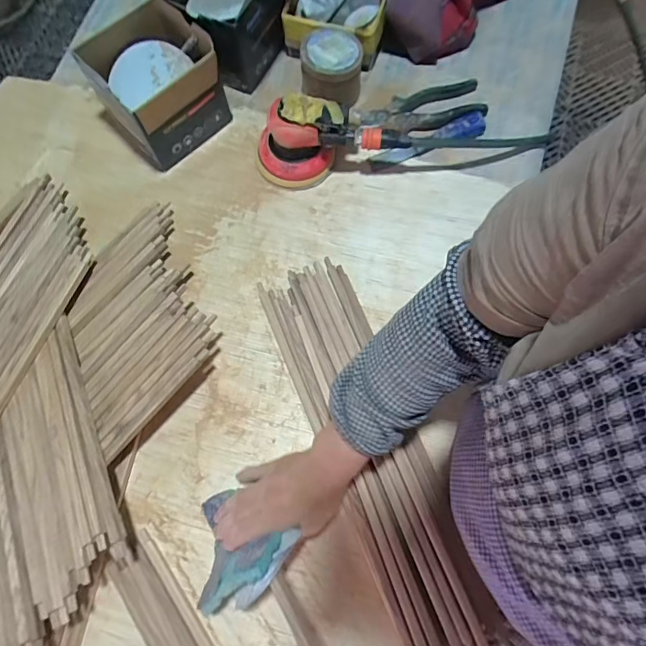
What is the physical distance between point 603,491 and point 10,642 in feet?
1.731

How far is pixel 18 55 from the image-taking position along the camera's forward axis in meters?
1.574

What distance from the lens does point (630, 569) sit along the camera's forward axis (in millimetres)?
199

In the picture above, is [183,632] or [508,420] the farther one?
[183,632]

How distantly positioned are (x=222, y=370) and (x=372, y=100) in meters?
0.445

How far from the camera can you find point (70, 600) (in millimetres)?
426

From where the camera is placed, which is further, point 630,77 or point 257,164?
point 630,77

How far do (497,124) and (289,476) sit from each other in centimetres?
51.7

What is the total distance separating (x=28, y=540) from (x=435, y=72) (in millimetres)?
756

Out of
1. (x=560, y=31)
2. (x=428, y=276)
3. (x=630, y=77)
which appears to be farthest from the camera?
(x=630, y=77)

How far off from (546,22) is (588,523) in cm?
70.5

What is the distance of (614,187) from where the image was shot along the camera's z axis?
0.201 metres

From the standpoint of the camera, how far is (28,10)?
62.11 inches

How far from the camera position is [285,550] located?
40.9cm

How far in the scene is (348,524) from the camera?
0.477m

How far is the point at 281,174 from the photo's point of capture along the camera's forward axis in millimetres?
589

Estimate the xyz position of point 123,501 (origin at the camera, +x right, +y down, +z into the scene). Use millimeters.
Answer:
(-225, 202, 501)

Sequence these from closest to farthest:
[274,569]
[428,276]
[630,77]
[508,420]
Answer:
[508,420], [274,569], [428,276], [630,77]

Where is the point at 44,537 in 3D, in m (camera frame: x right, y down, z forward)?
(-0.280, 0.216, 0.447)

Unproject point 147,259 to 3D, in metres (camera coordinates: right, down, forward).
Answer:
(-0.220, -0.079, 0.557)

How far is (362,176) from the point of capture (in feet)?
1.968

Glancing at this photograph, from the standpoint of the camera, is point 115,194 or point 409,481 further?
point 115,194

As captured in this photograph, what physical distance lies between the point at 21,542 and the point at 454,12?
0.813 meters
